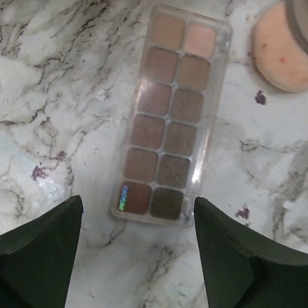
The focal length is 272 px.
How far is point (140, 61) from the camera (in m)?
0.171
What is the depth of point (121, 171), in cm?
17.2
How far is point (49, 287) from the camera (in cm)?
10.0
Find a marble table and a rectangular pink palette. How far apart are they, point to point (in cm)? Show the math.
Marble table: pixel (10, 103), depth ≈ 16.2 cm
Rectangular pink palette: pixel (168, 114), depth ≈ 17.2 cm
Difference in the image plane ≈ 9.7 cm
Depth difference = 17.2 − 16.2 = 1.0 cm
Distance = √(difference in the image plane² + depth difference²) = √(9.7² + 1.0²) = 9.8 cm
